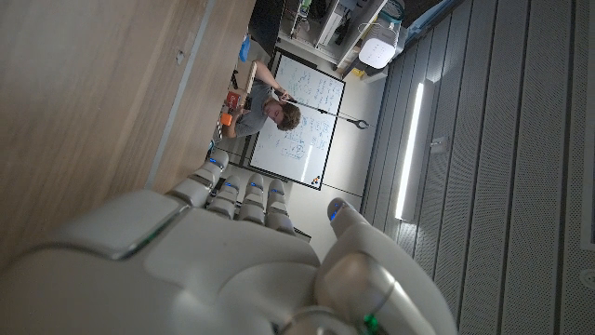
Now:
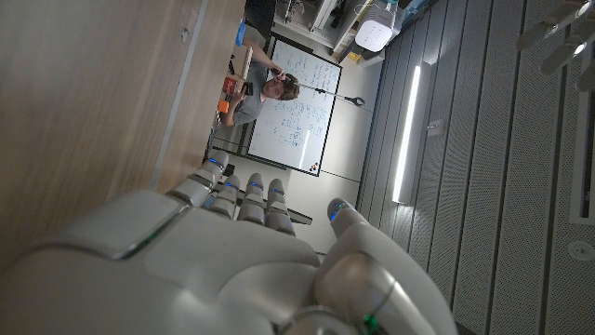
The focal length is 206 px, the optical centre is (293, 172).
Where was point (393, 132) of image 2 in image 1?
[396, 147]
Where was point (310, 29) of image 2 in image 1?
[315, 45]
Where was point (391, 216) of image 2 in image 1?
[394, 232]
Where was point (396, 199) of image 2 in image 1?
[399, 214]
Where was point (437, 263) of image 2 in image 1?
[442, 280]
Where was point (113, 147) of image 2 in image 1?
[96, 170]
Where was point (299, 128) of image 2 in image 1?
[302, 141]
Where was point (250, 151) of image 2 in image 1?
[252, 163]
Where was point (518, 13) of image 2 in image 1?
[520, 34]
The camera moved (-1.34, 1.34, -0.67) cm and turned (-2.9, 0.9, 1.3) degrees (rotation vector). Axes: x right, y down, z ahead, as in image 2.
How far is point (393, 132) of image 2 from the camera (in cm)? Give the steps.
Match in image 1: (396, 147)
Lens distortion: small
With the camera's turn undone = (396, 147) rotated by (2.9, -0.9, -1.3) degrees = (392, 134)
Parallax in y = 134 - 132 = 2 px, too small to triangulate
Estimated depth ≈ 228.5 cm
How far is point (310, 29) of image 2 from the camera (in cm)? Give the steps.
Match in image 1: (315, 45)
Lens distortion: small, but non-square pixels can throw off triangulation
Estimated depth ≈ 233.4 cm
